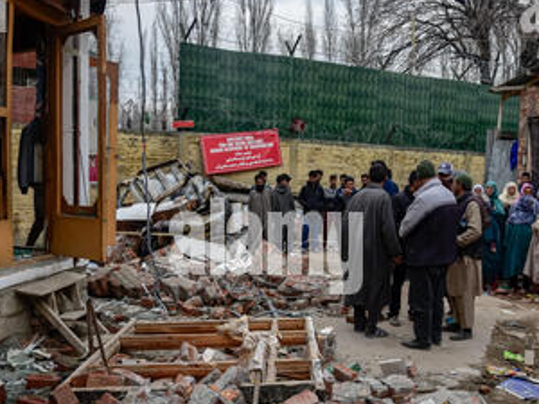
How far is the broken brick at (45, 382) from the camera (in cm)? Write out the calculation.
Endpoints: (25, 381), (60, 380)
Actual span: about 28.3 cm
Span in pixels = sqrt((60 - 25)^2 + (381 - 380)^2) = 35 px
Focal length: about 530 px
Distance = focal length * actual span / span in pixels = 530 * 28.3 / 35 = 428.5 cm
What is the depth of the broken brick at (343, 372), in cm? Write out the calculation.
Endpoints: (332, 367), (356, 378)
Actual span: about 22.1 cm
Span in pixels = sqrt((356 - 332)^2 + (378 - 367)^2) = 26 px
Distance = focal length * actual span / span in pixels = 530 * 22.1 / 26 = 450.5 cm
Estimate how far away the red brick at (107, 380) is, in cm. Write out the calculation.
Endpoints: (86, 379), (124, 379)
Actual span: about 28.6 cm
Span in pixels = 124 - 86 = 38 px
Distance = focal length * actual span / span in pixels = 530 * 28.6 / 38 = 398.9 cm
